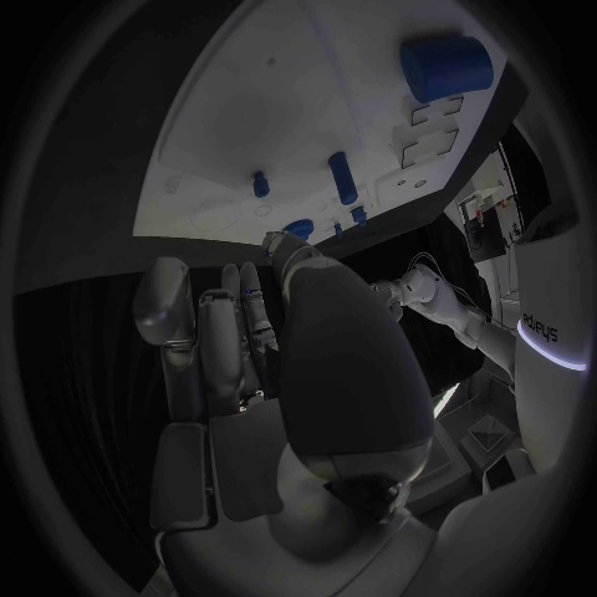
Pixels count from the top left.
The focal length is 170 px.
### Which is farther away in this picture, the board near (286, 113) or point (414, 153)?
Point (414, 153).

